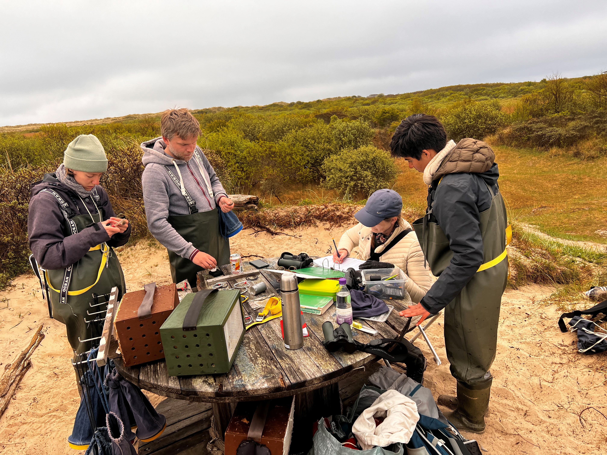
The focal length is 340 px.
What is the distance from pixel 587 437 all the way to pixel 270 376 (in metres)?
2.43

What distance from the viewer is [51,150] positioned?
1163 cm

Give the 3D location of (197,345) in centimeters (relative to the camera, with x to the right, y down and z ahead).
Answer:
(-49, 54, 155)

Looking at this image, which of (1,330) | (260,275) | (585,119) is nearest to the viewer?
(260,275)

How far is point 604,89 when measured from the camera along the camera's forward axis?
1950cm

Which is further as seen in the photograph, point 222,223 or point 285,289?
point 222,223

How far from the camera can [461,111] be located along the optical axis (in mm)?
21078

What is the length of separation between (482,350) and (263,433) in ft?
4.75

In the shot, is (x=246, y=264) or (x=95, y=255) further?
(x=246, y=264)

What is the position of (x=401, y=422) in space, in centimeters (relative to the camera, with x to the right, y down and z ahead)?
(53, 104, 180)

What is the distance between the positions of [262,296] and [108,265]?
3.94 ft

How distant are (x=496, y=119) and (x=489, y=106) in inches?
76.0

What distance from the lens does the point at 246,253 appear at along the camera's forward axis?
626 centimetres

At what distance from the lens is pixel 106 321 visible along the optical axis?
6.20ft

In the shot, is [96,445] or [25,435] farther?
[25,435]

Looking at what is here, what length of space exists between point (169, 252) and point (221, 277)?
0.55m

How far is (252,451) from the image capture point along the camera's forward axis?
1.72 meters

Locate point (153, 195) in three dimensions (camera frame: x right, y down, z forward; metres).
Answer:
(-1.18, -0.25, 2.63)

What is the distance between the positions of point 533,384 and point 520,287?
2.34 meters

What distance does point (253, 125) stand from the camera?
2112 cm

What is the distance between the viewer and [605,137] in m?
15.9

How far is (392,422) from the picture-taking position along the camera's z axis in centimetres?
181

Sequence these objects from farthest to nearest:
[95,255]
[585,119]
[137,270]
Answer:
1. [585,119]
2. [137,270]
3. [95,255]
